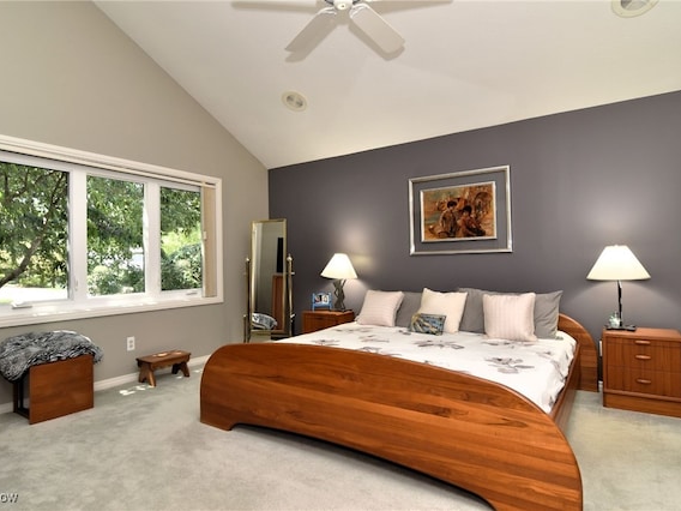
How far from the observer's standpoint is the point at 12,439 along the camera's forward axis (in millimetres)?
2586

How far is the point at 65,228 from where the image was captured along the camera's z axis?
11.7 feet

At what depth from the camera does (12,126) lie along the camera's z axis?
311 centimetres

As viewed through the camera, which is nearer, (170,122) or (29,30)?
(29,30)

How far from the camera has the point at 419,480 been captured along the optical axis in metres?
2.09

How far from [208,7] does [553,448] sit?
3.77 m

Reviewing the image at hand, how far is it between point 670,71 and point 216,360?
151 inches

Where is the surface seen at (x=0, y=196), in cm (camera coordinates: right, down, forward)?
(-262, -46, 317)

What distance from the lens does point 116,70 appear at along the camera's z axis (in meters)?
3.80

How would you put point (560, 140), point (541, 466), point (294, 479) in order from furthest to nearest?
point (560, 140)
point (294, 479)
point (541, 466)

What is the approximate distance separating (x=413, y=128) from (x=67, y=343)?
11.6 ft

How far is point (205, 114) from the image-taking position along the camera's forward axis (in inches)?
182

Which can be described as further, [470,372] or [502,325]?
[502,325]

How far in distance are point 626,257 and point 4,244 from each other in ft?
15.4

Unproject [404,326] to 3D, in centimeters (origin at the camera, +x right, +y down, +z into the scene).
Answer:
(57, 64, 372)

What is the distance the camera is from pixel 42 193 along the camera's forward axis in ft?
11.2

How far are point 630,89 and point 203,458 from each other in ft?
13.0

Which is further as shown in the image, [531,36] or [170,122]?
[170,122]

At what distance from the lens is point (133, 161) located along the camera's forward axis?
3.92 m

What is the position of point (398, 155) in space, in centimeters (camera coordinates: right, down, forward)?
(62, -107, 447)

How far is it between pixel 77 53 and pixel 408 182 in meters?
3.22

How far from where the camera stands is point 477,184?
3.98 m

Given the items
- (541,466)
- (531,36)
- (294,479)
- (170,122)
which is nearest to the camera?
(541,466)
